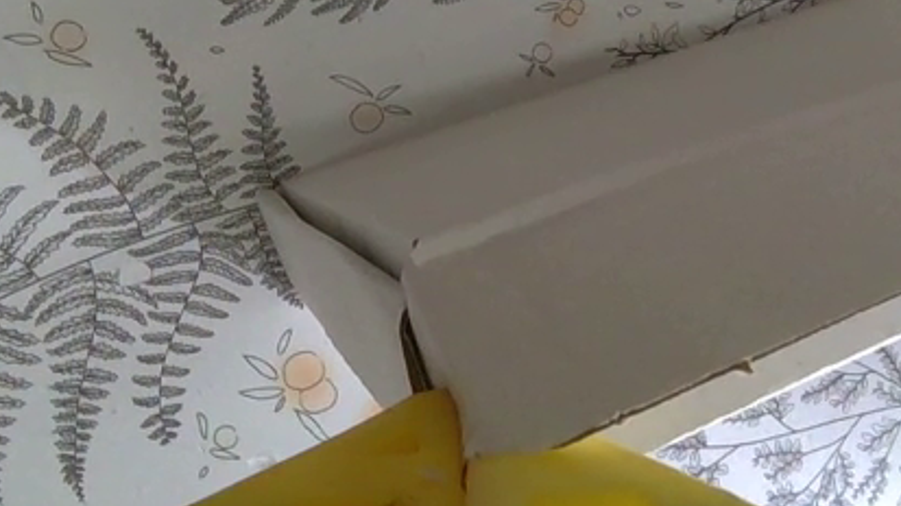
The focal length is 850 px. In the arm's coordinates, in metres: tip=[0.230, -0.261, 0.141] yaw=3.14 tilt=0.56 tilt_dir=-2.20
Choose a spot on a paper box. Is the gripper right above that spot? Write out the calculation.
Paper box: pixel (895, 184)
Where the gripper would land: (305, 280)
Error right in the image ≈ 0.067 m
Error up in the image ≈ 0.026 m
Image right, in the arm's axes = (cos(yaw), sin(yaw)) = (cos(3.14), sin(3.14)) = (-1.000, 0.002)
Image up, in the arm's axes = (-sin(yaw), cos(yaw)) = (-0.002, -1.000)
Move = error right × image right + error up × image up = 0.067 × (-1.000, 0.002) + 0.026 × (-0.002, -1.000) = (-0.067, -0.026) m
Target = tip + move = (0.230, -0.261) + (-0.067, -0.026) = (0.163, -0.287) m
Distance to move = √((-0.067)² + (-0.026)²) = 0.072 m
Lined up (within 0.02 m)? 0.072 ≥ 0.02, so no
